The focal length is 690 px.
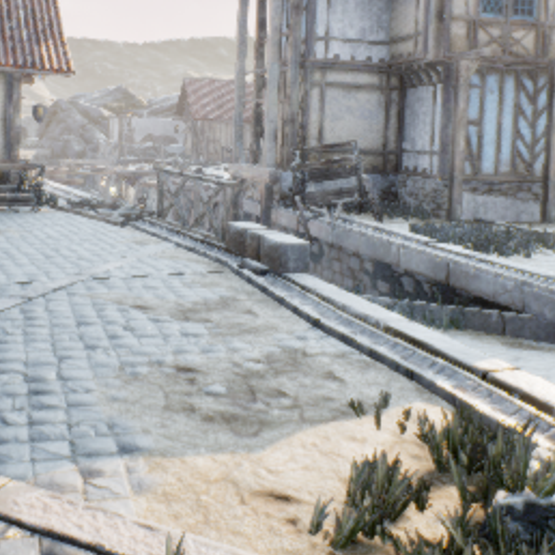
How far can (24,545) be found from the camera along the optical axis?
331 cm

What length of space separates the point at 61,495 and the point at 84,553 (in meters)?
0.45

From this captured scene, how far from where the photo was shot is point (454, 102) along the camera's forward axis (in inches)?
663

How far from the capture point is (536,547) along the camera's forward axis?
3.56 metres

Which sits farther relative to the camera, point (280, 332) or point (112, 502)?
point (280, 332)

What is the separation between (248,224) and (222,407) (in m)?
5.73

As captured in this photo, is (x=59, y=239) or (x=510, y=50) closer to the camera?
(x=59, y=239)

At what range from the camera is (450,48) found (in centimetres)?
1675

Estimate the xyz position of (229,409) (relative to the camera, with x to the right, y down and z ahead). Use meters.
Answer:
(-0.36, 0.88, 5.03)

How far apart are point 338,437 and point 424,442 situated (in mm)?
549

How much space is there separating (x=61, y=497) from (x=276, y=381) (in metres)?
2.30

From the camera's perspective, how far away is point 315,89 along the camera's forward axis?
18.2 meters

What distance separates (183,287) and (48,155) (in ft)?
173

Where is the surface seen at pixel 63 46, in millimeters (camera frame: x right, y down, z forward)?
(-5615, -6074, 16850)

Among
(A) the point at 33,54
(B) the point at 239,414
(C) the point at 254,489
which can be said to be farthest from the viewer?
(A) the point at 33,54

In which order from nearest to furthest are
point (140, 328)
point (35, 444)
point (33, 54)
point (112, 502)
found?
1. point (112, 502)
2. point (35, 444)
3. point (140, 328)
4. point (33, 54)

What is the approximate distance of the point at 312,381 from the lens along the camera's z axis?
18.7 ft

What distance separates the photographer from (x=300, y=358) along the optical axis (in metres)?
6.27

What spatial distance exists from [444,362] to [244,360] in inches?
65.7

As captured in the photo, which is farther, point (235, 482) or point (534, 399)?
point (534, 399)

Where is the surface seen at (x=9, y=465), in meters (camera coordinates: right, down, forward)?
(-1.53, 1.03, 3.99)

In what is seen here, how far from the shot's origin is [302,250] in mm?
9052

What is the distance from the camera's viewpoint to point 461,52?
1646 centimetres
